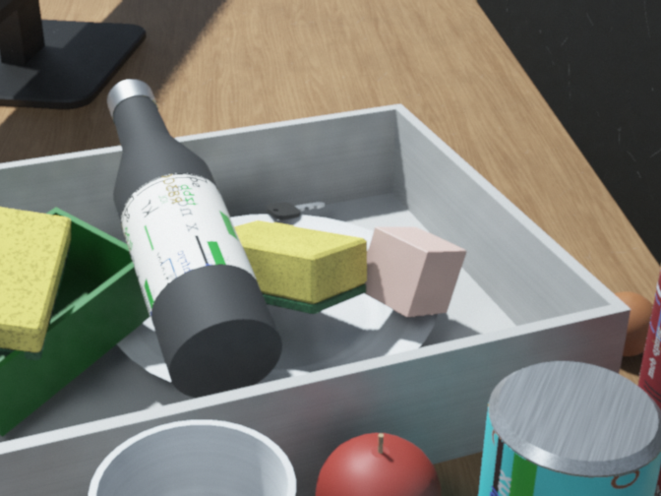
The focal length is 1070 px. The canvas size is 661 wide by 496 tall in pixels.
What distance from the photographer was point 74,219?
2.151 feet

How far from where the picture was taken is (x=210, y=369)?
1.796ft

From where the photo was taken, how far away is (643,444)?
435 mm

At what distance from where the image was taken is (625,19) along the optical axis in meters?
1.376

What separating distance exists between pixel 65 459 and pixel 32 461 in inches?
0.58

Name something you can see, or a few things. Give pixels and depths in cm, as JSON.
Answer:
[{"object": "block", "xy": [412, 270], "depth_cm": 63.8}, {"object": "bottle", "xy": [188, 256], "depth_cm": 55.7}, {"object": "monitor", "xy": [20, 60], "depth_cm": 106.5}, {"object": "sponge", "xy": [304, 265], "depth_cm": 61.3}]

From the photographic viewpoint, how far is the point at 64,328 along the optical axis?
1.941 ft

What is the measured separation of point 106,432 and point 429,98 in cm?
61.0

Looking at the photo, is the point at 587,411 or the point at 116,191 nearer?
the point at 587,411

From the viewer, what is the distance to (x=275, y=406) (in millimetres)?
524

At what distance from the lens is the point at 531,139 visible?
94.7cm

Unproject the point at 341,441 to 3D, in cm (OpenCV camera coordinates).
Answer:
(0.6, 9.9, 55.1)

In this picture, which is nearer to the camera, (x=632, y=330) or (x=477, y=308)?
(x=632, y=330)

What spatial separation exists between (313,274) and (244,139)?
0.655 ft

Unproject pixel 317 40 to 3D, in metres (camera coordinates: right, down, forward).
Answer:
(-0.014, -0.224, 1.160)

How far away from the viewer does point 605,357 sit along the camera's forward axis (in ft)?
1.949

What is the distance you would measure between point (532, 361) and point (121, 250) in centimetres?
24.9
